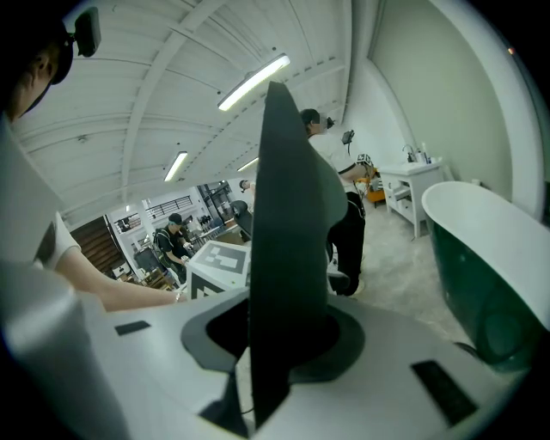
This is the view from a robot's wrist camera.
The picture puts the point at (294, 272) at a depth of 77 millimeters.
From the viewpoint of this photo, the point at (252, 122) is 2732 millimeters away.
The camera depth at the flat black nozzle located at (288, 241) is 78 millimeters.
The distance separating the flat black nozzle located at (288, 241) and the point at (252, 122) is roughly 3665 millimeters.
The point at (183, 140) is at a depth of 2138 millimeters.
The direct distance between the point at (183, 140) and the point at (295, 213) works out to 3314 millimeters.
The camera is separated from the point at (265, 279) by 77 millimeters.
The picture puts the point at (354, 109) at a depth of 2465 millimeters.
